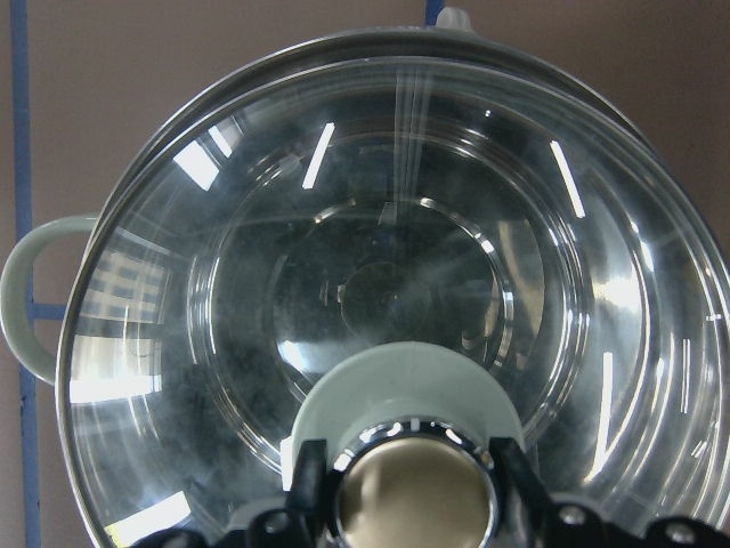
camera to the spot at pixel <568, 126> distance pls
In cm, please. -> 18.2 cm
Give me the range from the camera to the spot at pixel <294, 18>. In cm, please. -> 30.4 cm
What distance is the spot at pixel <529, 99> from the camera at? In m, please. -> 0.178 m
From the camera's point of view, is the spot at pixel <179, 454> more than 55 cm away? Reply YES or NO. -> NO
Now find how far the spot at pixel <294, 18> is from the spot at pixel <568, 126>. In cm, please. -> 19.2 cm
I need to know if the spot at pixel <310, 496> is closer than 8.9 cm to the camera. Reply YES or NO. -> NO
